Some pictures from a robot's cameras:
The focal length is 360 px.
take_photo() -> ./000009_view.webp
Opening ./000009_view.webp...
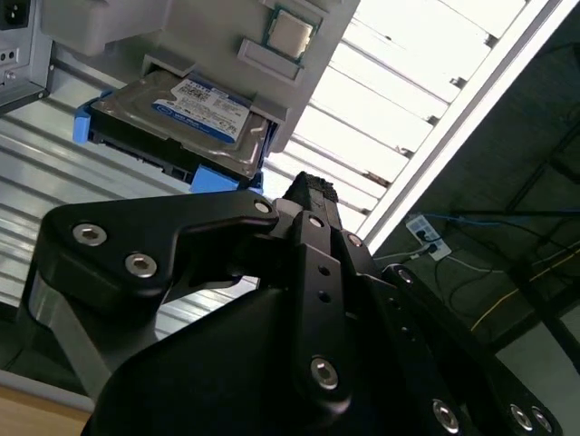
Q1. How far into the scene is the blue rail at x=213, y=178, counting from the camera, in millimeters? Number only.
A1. 217

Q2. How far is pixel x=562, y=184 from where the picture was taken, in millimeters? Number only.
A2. 1255

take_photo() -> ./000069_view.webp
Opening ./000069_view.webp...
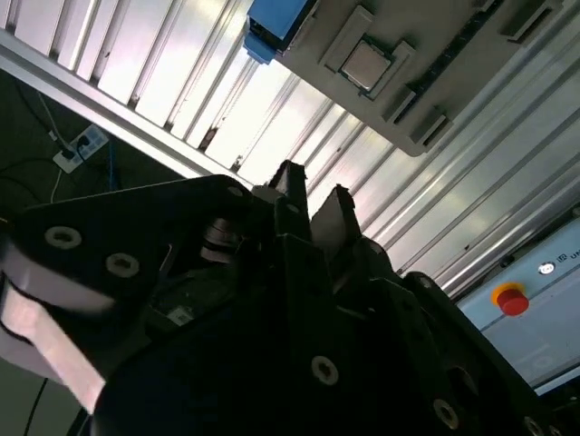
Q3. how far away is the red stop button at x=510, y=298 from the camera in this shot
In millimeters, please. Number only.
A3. 391

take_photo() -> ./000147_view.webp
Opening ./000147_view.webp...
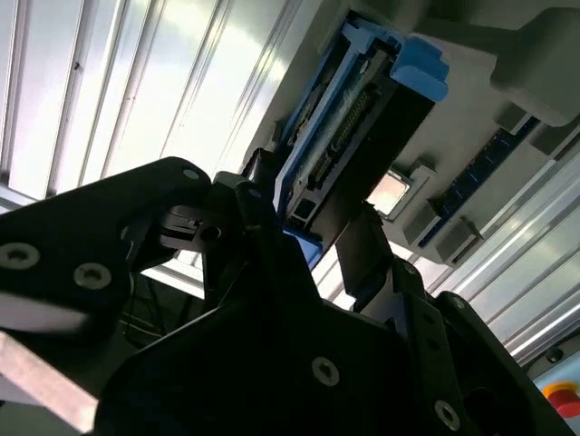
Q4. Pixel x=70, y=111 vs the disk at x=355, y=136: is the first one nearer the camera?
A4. Nope.

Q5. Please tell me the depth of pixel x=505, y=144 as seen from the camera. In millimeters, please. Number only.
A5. 251

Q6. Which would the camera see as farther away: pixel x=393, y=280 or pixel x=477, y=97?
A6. pixel x=477, y=97

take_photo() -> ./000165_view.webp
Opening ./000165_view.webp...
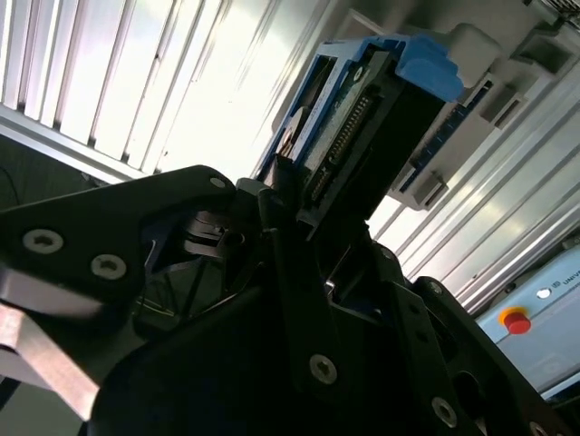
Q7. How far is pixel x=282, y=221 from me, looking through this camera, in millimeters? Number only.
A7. 108

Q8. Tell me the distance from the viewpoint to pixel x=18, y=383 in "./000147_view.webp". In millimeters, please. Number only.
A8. 61

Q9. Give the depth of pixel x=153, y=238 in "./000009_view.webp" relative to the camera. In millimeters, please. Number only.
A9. 80

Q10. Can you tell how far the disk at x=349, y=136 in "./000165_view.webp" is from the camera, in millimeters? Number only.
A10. 112

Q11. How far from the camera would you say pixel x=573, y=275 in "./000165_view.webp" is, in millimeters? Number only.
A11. 438

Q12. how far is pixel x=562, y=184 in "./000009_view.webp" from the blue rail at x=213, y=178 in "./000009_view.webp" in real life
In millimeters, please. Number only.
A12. 1453

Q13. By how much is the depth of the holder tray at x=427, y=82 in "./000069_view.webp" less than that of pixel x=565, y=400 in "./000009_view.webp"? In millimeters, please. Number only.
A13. 1072

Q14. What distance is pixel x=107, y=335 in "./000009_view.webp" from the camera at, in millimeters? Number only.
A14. 67

